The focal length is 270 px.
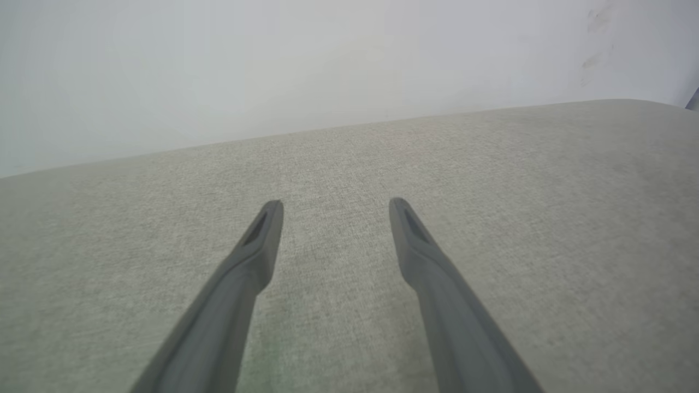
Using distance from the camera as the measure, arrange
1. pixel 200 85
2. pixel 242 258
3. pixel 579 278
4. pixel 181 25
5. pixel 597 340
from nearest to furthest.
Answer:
pixel 242 258 → pixel 597 340 → pixel 579 278 → pixel 181 25 → pixel 200 85

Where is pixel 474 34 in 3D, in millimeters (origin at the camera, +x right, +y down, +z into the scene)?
(230, -280, 475)

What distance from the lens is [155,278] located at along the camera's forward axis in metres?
0.133

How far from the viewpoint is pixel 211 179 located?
213 millimetres

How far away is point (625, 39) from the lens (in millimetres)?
557

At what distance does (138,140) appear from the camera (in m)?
0.438

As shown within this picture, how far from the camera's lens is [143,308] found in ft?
0.392

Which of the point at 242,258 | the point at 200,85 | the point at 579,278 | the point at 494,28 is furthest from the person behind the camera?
the point at 494,28

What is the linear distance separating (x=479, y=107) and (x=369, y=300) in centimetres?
56.6

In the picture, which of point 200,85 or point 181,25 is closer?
point 181,25

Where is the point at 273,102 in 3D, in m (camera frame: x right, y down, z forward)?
(-0.129, -0.148, 0.459)

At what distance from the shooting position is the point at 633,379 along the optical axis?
0.091 metres

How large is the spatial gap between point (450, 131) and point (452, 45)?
0.950ft

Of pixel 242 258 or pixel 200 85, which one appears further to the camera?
pixel 200 85

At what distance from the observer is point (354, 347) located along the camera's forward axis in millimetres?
105

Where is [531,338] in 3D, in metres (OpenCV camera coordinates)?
(0.075, 0.062, 0.105)

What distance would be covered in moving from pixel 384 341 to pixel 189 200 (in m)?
0.163

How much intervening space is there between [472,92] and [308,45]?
340mm

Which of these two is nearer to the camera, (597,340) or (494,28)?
(597,340)

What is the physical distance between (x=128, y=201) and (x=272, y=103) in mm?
310

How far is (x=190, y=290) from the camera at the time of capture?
0.416 ft

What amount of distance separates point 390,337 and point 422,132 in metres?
0.224

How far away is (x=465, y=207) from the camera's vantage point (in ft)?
0.563
